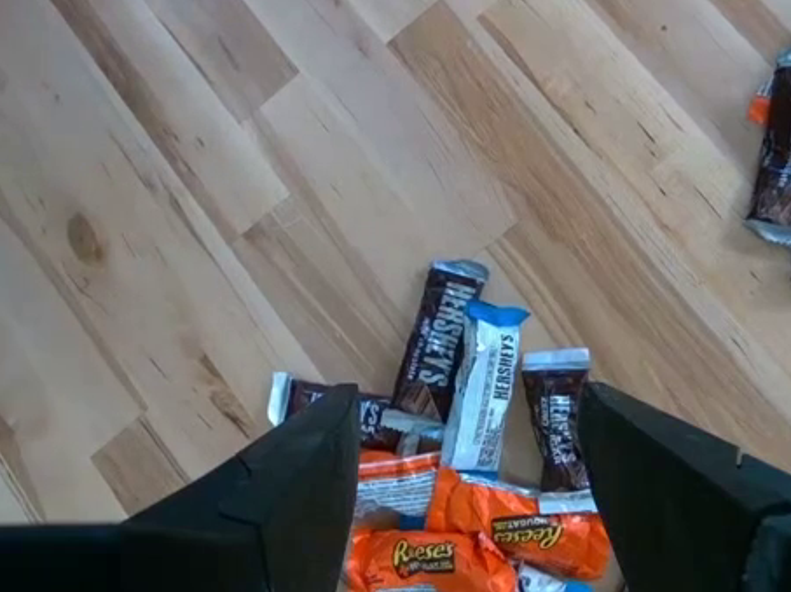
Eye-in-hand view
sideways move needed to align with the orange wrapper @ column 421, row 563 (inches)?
0.5in left
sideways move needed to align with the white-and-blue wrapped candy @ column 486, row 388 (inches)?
0.7in right
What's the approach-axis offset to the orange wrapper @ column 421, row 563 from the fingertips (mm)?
Roughly 101mm
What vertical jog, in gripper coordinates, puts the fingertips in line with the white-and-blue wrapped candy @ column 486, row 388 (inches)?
2.8in down
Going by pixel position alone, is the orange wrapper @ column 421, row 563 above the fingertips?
No
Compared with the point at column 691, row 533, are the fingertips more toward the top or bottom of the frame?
Top
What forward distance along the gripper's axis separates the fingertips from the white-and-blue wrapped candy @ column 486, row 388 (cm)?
Roughly 13.9cm
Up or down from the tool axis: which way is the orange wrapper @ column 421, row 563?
Down
